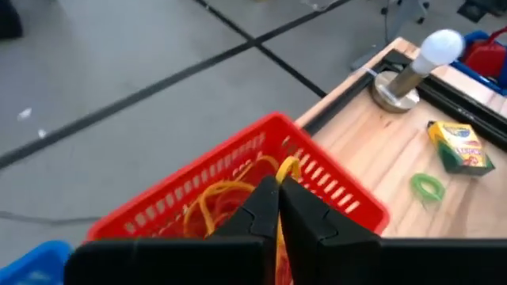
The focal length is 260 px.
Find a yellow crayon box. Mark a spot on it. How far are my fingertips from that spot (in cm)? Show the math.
Where the fingertips would meet: pixel (279, 189), depth ~ 11.0 cm
Yellow crayon box: pixel (463, 157), depth ~ 43.6 cm
Forward = object depth - fingertip depth = 43.6 - 11.0 = 32.6 cm
Right of the fingertips ~ 34.8 cm
Down from the fingertips ~ 0.2 cm
Straight-line distance = sqrt(forward**2 + right**2 + down**2) = sqrt(32.6**2 + 34.8**2 + 0.2**2) = 47.7 cm
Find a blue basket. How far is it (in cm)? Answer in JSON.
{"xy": [479, 35], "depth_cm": 169.7}
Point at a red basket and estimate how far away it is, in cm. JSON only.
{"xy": [272, 138], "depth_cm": 21.9}
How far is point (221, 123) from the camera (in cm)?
153.7
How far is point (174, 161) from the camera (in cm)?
135.3
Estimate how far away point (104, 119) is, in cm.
145.9
